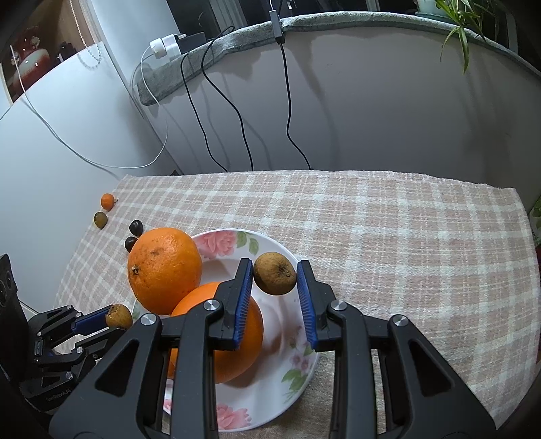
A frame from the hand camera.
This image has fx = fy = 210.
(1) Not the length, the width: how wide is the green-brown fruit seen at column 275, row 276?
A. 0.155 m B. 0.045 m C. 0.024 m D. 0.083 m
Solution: C
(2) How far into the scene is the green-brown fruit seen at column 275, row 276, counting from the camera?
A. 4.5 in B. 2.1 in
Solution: A
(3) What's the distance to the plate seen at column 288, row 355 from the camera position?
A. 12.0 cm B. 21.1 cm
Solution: A
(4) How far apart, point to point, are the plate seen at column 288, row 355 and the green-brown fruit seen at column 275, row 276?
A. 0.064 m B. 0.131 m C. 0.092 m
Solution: A
